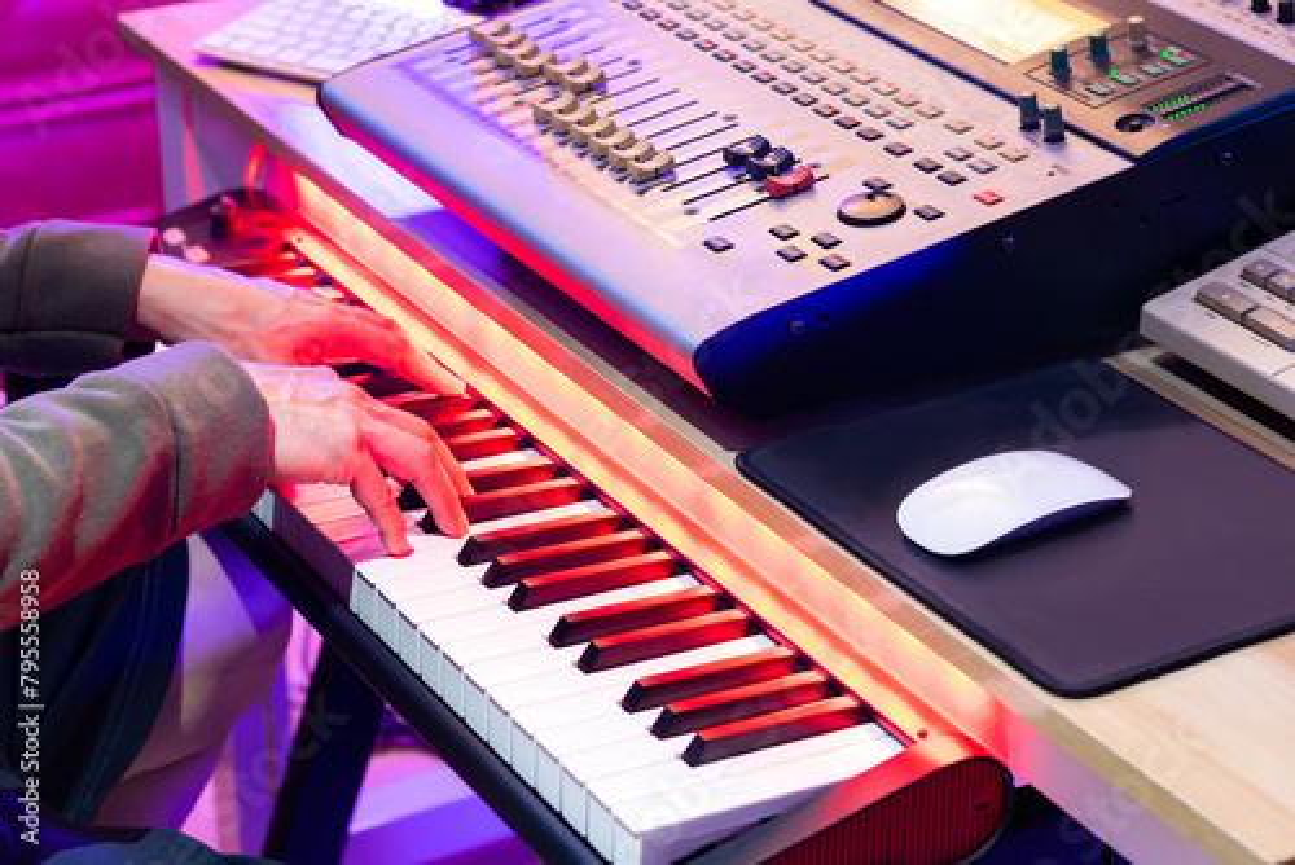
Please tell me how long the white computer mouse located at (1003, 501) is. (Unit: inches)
It comes to about 4 in.
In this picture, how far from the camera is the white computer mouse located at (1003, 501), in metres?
I'd estimate 1.20 m.
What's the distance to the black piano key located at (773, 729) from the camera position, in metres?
Roughly 1.20 m.
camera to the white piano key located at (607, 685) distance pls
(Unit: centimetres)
Maybe 123 cm.
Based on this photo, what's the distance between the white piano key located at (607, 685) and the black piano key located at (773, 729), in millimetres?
Around 83 mm.
